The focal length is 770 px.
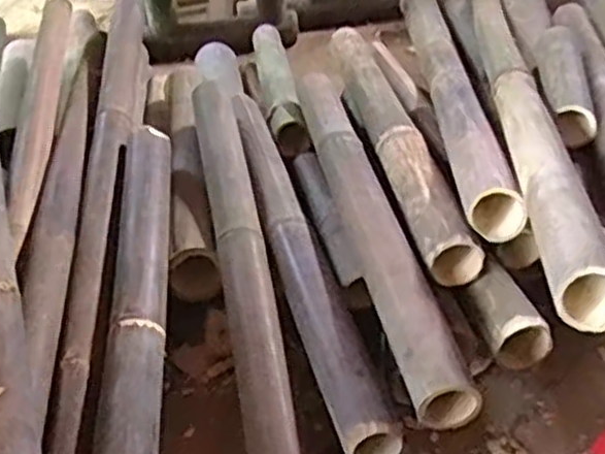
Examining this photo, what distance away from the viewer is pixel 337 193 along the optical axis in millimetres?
900

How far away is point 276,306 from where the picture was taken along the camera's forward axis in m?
0.812

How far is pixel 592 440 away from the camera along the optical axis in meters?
0.734

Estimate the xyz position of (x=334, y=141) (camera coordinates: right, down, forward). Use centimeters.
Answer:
(4.0, -10.6, 96.4)

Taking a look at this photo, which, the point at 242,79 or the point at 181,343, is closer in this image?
the point at 181,343

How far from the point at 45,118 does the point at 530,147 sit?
65.2 cm

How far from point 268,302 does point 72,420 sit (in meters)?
0.226

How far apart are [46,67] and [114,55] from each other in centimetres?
10.6

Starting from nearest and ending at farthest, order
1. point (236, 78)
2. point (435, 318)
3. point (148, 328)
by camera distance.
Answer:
point (435, 318)
point (148, 328)
point (236, 78)

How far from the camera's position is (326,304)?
78.2cm

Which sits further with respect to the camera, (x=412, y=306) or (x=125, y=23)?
(x=125, y=23)

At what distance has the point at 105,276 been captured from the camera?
0.834 meters

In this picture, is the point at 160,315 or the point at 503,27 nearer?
the point at 160,315

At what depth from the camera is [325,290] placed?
2.617 feet

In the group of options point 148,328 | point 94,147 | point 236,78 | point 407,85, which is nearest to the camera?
point 148,328

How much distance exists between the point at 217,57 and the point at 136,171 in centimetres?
56.8

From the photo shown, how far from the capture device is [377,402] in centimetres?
67.7

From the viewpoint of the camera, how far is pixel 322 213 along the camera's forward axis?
3.107ft

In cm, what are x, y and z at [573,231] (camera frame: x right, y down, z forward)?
(20.2, 0.3, 58.4)

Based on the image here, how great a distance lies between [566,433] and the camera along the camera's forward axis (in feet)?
2.471

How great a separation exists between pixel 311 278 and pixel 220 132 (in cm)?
28.8

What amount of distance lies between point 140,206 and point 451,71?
19.40 inches

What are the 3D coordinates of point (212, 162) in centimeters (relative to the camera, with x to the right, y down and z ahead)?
(-11.4, -8.2, 97.2)
